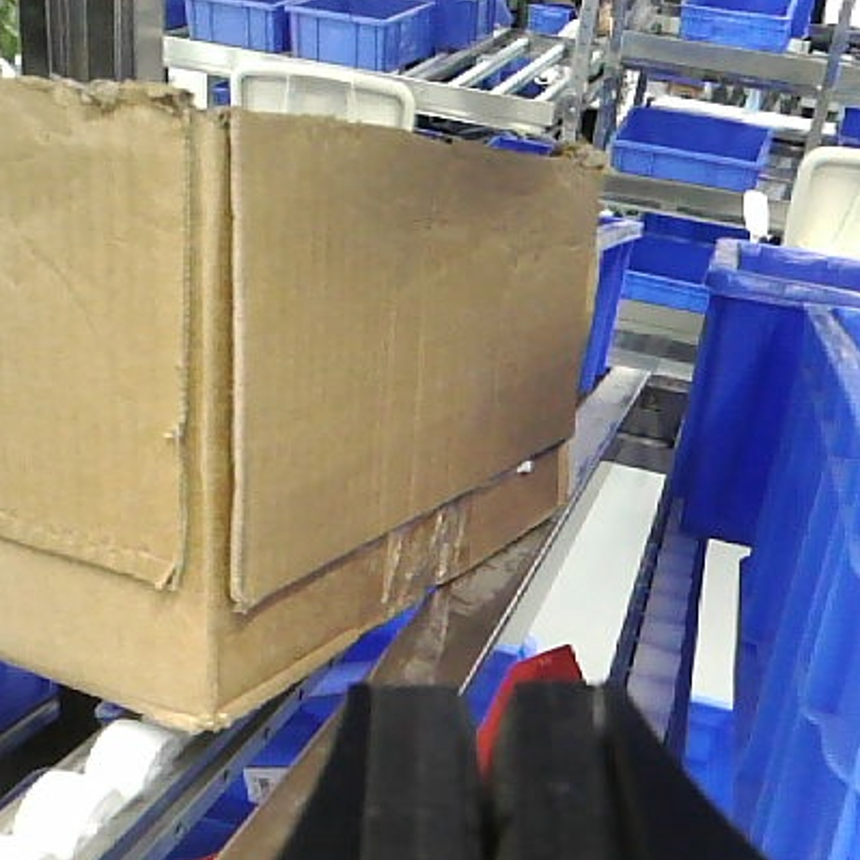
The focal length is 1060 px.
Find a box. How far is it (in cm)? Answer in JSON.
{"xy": [117, 356], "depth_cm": 32.6}
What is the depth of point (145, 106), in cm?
30.0
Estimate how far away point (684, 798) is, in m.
0.092
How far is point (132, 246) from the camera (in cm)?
31.3
